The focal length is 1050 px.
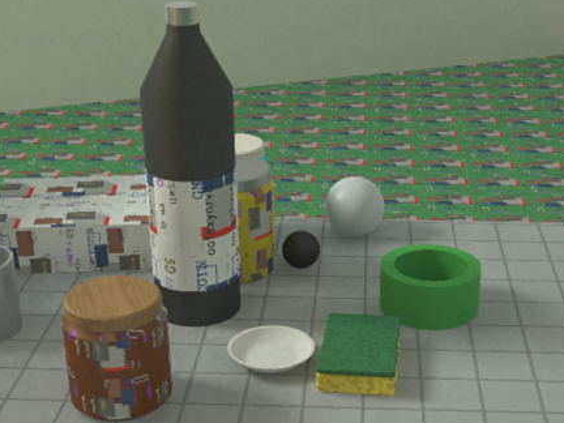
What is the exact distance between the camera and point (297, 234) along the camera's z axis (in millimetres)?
1162

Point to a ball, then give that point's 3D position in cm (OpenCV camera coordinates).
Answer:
(300, 250), at (2.1, 4.2, 115.3)

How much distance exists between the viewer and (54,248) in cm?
116.5

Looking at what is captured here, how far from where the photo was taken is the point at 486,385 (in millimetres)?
943

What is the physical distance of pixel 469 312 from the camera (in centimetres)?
105.0

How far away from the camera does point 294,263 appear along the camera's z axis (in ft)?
3.81

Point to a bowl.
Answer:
(270, 349)

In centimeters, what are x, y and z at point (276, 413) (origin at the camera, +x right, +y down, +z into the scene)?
(-0.5, 17.5, 90.8)

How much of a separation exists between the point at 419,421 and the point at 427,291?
0.556ft

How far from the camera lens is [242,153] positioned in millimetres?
1183

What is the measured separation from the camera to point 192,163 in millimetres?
990

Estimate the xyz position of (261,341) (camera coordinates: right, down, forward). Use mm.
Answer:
(-20, 126, 1014)

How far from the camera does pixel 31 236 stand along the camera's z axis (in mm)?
1158

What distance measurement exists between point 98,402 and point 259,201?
30.9 cm

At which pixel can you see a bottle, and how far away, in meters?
(191, 175), 0.995 meters

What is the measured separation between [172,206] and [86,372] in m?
0.20
